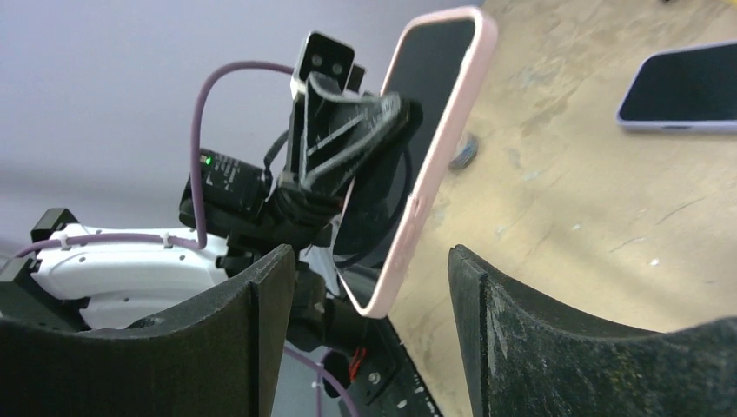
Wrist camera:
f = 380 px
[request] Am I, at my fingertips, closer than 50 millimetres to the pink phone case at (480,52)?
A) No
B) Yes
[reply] A) No
